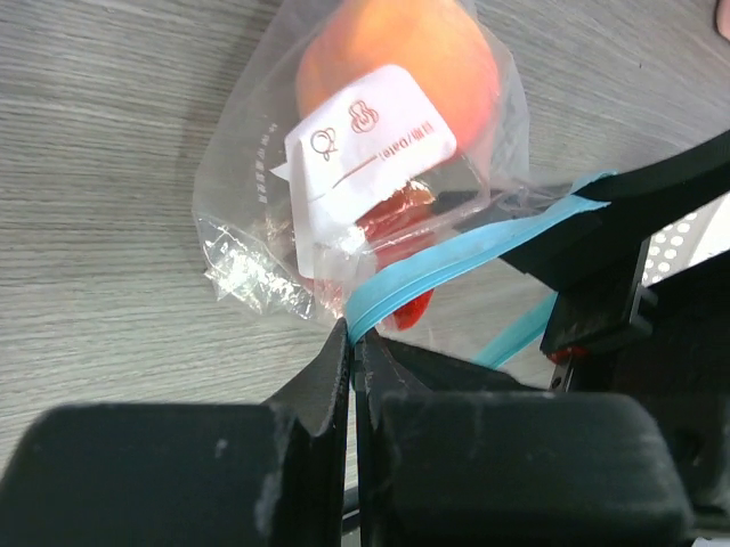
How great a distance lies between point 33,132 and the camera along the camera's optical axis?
150 millimetres

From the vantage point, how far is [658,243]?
0.362 m

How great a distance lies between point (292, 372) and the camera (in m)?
0.249

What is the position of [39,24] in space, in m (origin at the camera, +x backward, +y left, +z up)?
(-0.143, 0.105, 0.081)

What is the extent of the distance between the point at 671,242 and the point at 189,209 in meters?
0.358

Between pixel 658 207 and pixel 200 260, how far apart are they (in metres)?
0.185

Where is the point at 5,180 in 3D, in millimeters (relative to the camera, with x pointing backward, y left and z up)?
(-150, 122, 32)

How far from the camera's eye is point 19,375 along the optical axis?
6.69 inches

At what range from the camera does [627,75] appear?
0.359 meters

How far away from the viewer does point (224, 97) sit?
183 millimetres

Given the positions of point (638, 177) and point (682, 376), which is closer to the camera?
point (682, 376)

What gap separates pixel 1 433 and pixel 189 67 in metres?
0.160

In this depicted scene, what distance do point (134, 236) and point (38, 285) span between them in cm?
3.7

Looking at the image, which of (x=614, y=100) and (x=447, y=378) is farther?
(x=614, y=100)

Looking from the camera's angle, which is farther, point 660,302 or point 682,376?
point 660,302

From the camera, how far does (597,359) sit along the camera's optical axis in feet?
0.544

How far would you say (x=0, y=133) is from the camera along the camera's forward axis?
5.73 inches
